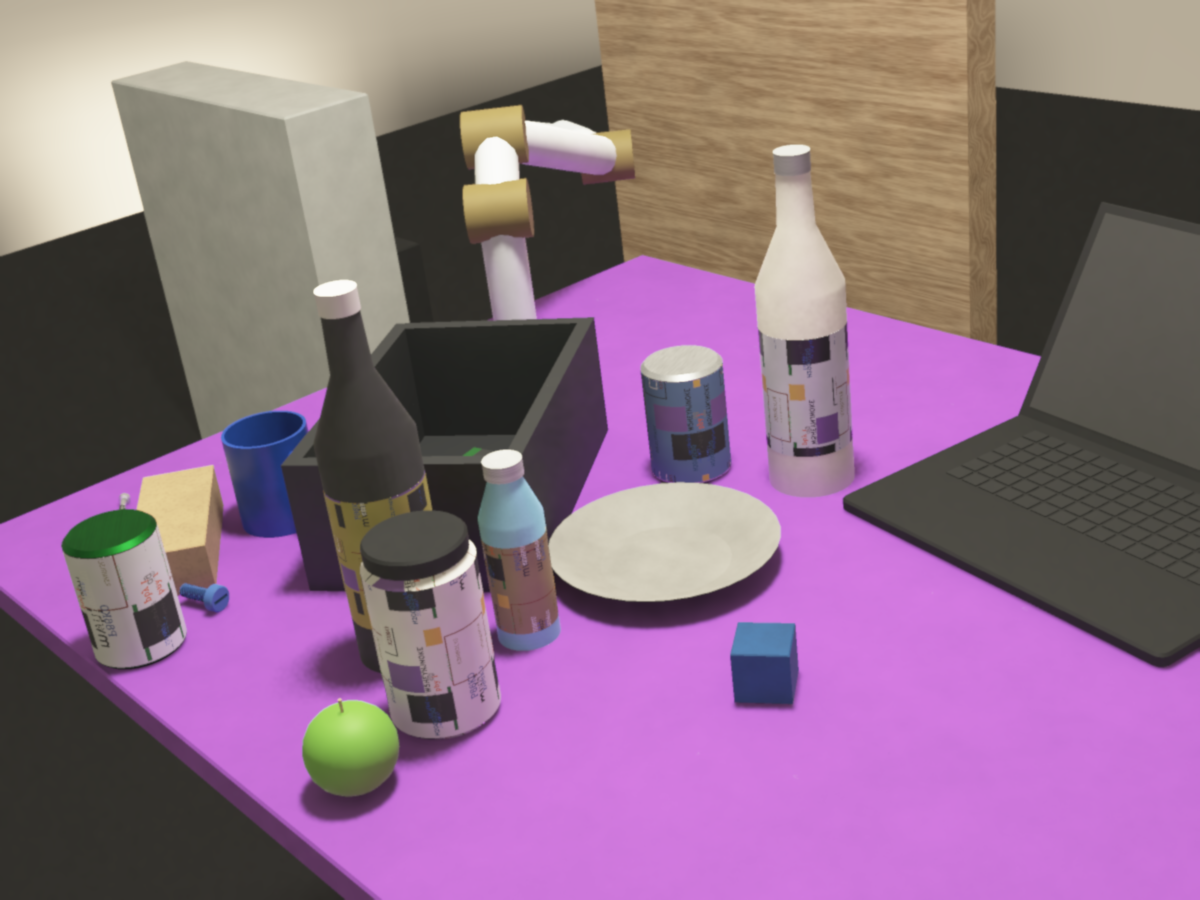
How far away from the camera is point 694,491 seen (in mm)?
1352

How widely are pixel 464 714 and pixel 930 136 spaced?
1.371 m

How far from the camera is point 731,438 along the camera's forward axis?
1483 millimetres

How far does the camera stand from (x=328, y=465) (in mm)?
1118

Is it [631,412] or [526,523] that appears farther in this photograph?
[631,412]

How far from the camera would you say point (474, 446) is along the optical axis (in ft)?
5.007

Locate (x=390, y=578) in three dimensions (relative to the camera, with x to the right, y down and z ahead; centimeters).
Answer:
(-14.1, 8.7, 104.8)

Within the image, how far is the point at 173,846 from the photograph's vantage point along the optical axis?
251.8cm

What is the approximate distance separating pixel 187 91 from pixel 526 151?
193.2 cm

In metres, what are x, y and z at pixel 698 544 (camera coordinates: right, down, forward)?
(0.083, 0.079, 1.303)

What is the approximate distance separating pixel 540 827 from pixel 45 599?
22.70 inches

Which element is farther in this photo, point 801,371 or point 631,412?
point 631,412

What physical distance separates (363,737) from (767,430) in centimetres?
49.6

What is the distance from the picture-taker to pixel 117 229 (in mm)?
5740

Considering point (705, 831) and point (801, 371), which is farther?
point (801, 371)

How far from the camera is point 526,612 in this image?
3.877 feet

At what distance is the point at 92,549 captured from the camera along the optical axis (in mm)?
1192
